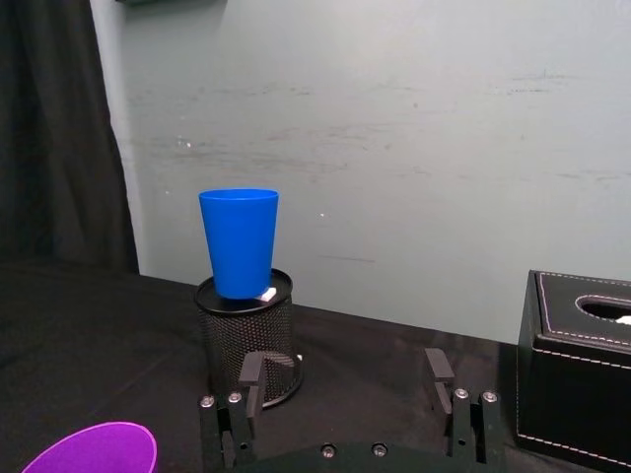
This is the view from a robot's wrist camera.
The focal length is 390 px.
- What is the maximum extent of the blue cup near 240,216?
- 9.0 centimeters
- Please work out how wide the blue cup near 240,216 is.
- 4.8 centimeters
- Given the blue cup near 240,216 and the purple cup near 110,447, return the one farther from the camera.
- The blue cup
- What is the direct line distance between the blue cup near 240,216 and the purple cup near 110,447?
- 15.7 centimeters
